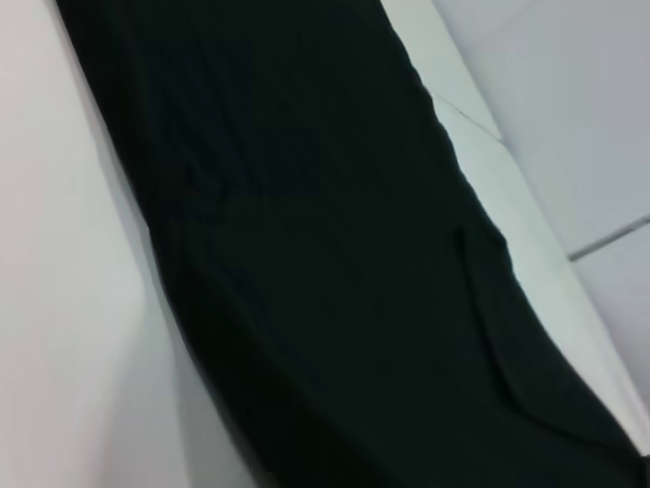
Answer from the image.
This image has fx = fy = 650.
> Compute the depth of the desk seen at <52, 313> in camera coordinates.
20.5cm
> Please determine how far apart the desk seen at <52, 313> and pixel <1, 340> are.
2.0cm
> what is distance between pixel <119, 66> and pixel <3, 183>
9.6cm
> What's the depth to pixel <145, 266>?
25.0cm
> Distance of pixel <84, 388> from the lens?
20.1cm
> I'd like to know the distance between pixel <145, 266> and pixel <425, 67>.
64.7cm
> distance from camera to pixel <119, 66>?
29.1cm
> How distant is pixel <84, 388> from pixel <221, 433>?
5.7cm
